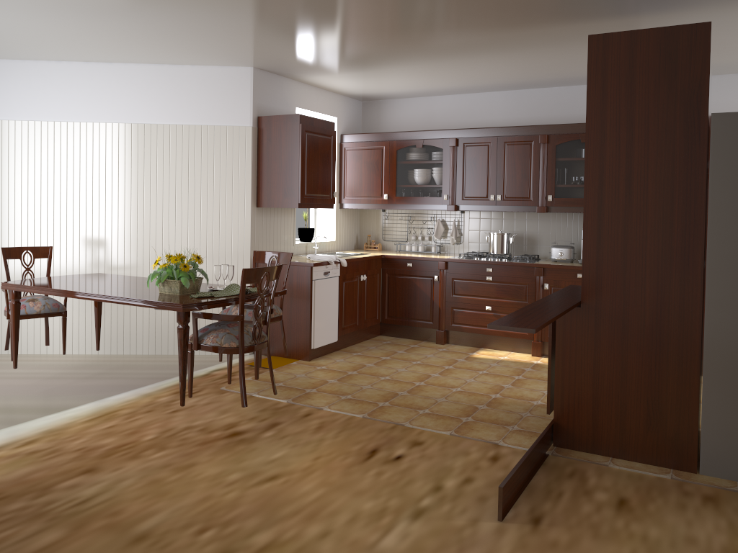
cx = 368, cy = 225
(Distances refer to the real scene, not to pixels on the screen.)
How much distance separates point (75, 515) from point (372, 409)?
1865 mm

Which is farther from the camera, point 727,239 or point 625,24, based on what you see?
point 625,24

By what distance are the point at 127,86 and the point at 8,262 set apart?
69.8 inches

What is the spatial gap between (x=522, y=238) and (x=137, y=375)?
3.67m

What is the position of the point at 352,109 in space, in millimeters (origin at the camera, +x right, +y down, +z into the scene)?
(-175, -1249, 6865)

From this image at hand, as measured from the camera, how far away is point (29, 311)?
4311 millimetres

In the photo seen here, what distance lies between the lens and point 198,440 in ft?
11.3

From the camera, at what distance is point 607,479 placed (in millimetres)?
3044

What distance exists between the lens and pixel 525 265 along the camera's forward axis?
5.57 metres

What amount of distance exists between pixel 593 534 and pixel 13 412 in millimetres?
3325

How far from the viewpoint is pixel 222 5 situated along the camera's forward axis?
3.74 metres

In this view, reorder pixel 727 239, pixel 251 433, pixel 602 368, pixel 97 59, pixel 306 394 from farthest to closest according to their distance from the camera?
pixel 97 59 > pixel 306 394 > pixel 251 433 > pixel 602 368 > pixel 727 239

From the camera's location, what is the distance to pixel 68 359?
17.0 ft

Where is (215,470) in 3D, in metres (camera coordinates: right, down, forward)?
(-0.74, 1.18, 3.06)

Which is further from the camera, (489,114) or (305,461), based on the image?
(489,114)

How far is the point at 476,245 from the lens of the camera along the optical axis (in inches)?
253

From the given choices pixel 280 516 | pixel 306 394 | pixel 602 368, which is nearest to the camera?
pixel 280 516

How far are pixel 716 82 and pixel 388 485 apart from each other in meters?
4.47

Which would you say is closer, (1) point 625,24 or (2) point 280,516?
(2) point 280,516

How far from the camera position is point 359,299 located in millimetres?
5924

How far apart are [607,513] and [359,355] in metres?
2.98

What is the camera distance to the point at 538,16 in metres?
3.84

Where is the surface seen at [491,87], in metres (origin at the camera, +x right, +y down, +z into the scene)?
(1.18, -1.32, 6.10)
